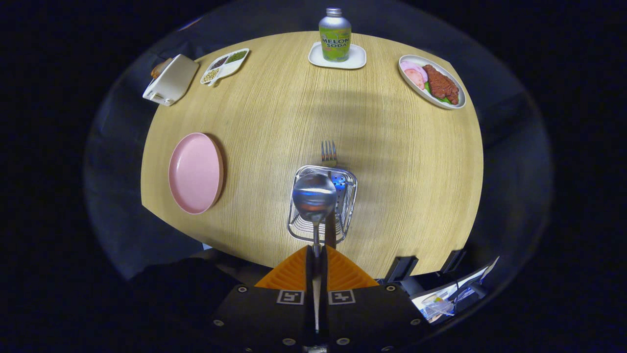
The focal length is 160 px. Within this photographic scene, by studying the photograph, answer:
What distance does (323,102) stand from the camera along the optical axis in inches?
11.11

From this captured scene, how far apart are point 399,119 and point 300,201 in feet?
0.893

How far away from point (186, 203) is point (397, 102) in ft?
1.873

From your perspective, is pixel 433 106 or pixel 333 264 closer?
pixel 333 264

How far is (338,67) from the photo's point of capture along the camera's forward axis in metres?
0.270

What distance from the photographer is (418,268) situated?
0.279 m

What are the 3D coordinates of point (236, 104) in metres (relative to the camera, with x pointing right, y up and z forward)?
(-0.193, 0.214, 0.302)

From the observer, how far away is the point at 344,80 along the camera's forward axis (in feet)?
0.903

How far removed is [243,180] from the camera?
1.002ft

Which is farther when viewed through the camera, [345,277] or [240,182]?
[240,182]

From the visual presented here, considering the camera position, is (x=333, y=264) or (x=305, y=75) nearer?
(x=333, y=264)

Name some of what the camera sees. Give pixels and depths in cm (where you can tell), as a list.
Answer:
- wire cutlery holder [348, 196]
- spoon [314, 197]: 13.9 cm
- white coaster [355, 60]

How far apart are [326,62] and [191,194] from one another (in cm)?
49.8

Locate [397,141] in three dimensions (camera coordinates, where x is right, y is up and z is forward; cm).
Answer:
(15.1, 8.9, 26.9)

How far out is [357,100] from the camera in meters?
0.274

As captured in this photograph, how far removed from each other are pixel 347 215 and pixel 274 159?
0.181m

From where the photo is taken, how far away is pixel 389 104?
26.7 cm

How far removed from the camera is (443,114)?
25.1cm
